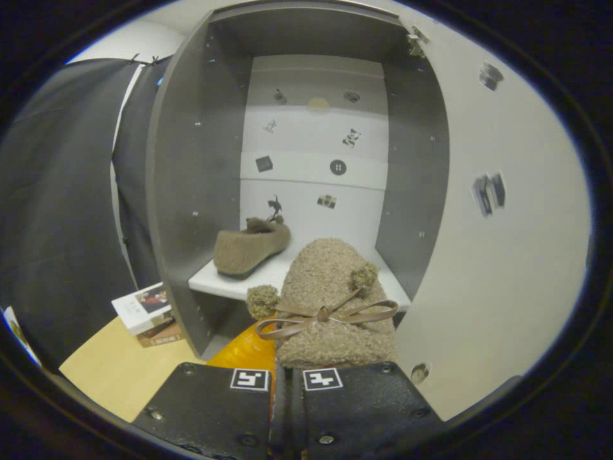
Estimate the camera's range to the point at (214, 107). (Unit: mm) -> The depth is 285 mm.
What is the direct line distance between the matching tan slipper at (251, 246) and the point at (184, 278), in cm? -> That's roughly 12.3 cm.
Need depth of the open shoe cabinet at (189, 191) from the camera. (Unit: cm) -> 27.3 cm, roughly.
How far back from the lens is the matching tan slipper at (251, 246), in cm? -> I'd estimate 29.9 cm.
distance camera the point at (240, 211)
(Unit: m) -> Looks like 0.498 m.
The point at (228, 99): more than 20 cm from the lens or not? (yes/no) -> Yes.
